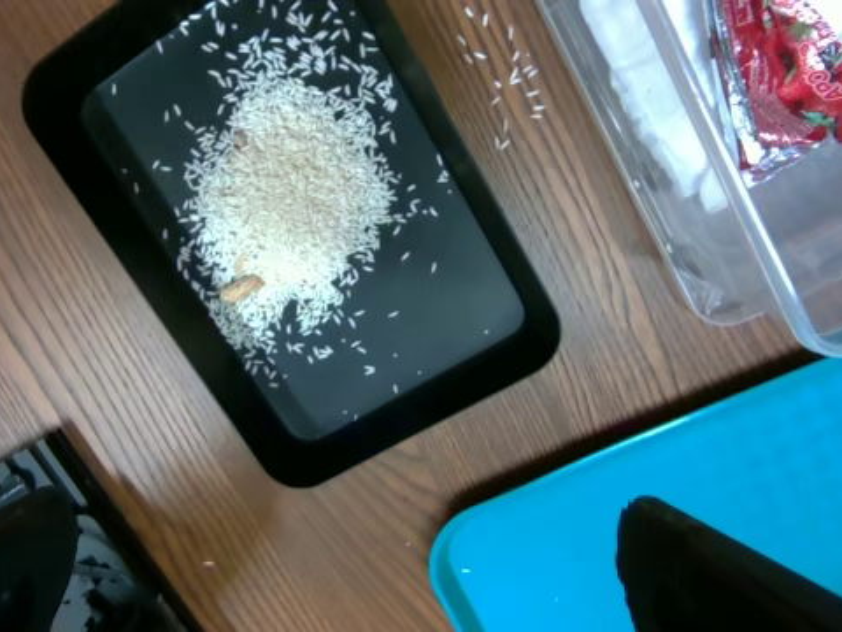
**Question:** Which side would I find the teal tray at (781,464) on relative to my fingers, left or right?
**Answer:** Right, that's it.

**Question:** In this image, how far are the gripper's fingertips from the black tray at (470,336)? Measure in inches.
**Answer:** The fingertips are 10.3 inches from the black tray at (470,336).

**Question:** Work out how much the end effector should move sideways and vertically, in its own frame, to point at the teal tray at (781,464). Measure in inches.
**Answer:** The in-plane displacement from the gripper axis to the teal tray at (781,464) amounts to 10.6 inches right and 6.5 inches down.

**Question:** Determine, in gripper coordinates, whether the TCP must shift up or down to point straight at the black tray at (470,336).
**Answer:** In the gripper's frame, the vertical direction toward the black tray at (470,336) is down.

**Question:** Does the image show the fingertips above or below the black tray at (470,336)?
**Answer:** In the image, the fingertips are below the black tray at (470,336).

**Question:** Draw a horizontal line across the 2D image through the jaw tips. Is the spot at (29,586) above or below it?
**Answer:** In the 2D image, the spot at (29,586) is below the jaw tips.

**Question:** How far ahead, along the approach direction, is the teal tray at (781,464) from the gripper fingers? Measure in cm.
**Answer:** It's 20.6 centimeters.

